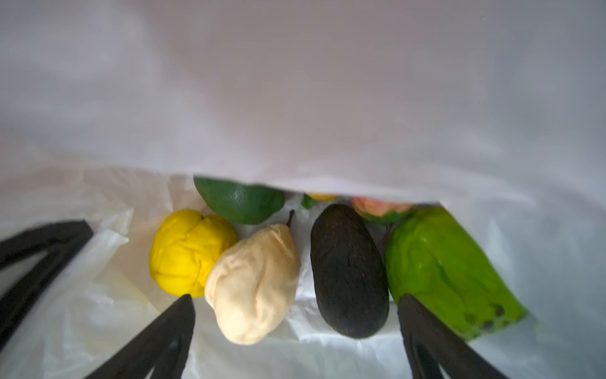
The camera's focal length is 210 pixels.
From the camera's view, which side of the cream pear-shaped fruit at 254,285 faces away from the black oval fruit at 349,273, left or right, so a sideways reach there won't hit the black oval fruit at 349,273? Left.
In a photo editor, should I drag the cream pear-shaped fruit at 254,285 right or left to bring it horizontally closer to the black oval fruit at 349,273? Right.
